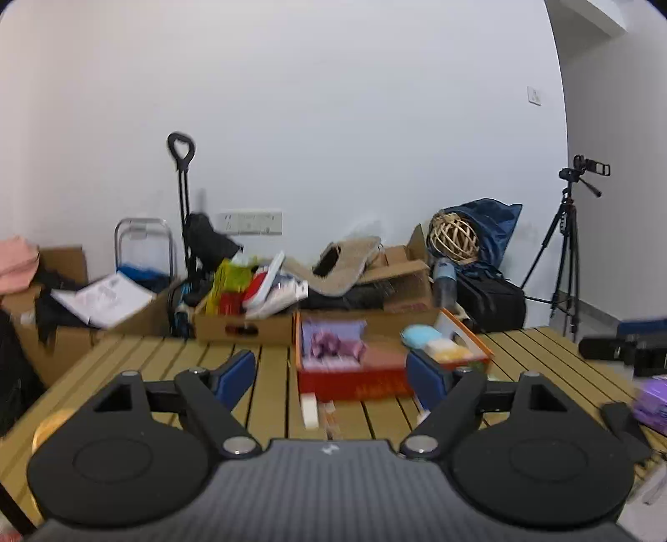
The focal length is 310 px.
**Guess how far the white block at 309,411 is from the lens.**
about 419 millimetres

**distance camera the spot at 346,189**
about 1171 millimetres

**the depth at the orange-rimmed cardboard box at 354,386?**
about 454 millimetres

**Which is the more faraway one, the spot at 104,67 or the light blue plush at 421,336?**
the spot at 104,67

**What's the length of the vector from the white block at 309,411 to the light blue plush at 421,336?**
about 300 millimetres

**What is the depth value of the spot at 328,60?**
about 1024 millimetres

**Compute the norm of the vector from the orange-rimmed cardboard box at 354,386 to the spot at 430,84.**
about 1210 millimetres

